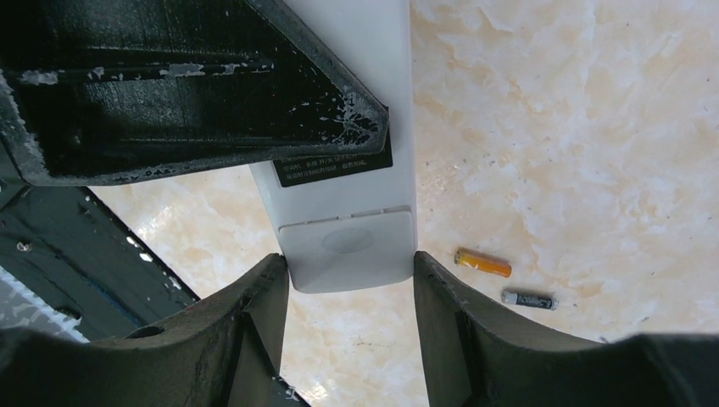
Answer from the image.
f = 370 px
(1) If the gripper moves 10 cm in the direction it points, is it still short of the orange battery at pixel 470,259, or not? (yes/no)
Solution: no
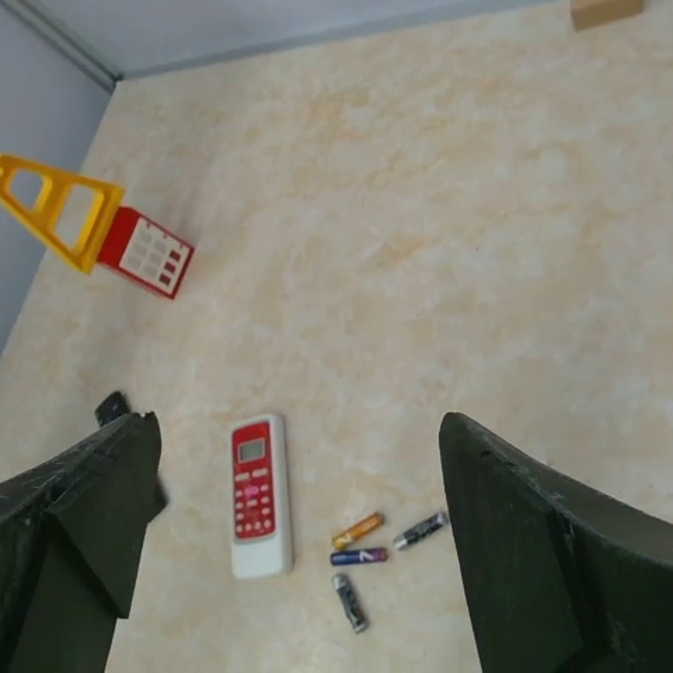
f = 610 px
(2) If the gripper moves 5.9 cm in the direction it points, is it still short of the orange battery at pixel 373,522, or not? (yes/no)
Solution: yes
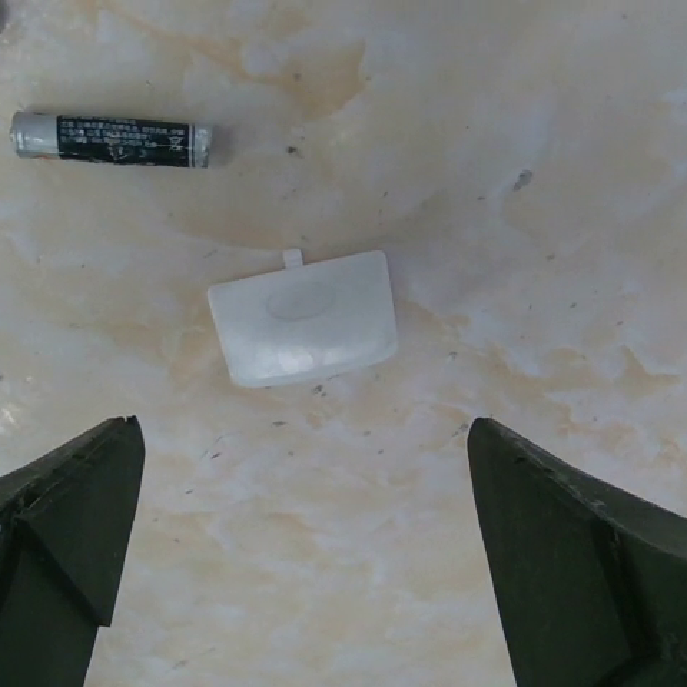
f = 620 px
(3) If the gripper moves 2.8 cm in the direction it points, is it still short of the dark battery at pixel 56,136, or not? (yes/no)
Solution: yes
